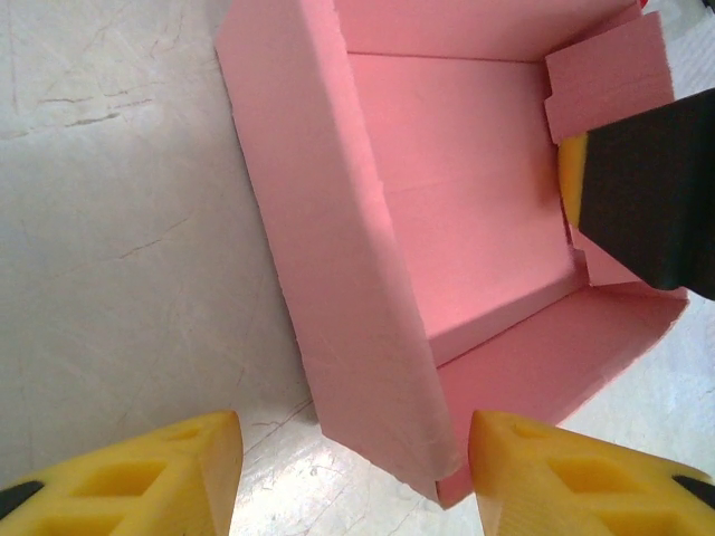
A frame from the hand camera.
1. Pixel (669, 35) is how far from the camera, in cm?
32.5 centimetres
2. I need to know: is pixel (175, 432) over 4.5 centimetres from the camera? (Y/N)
Y
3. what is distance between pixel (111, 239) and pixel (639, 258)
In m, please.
0.152 metres
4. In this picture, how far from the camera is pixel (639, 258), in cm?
14.2 centimetres
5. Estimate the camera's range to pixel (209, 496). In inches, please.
2.9 inches
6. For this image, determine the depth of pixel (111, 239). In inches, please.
3.5 inches
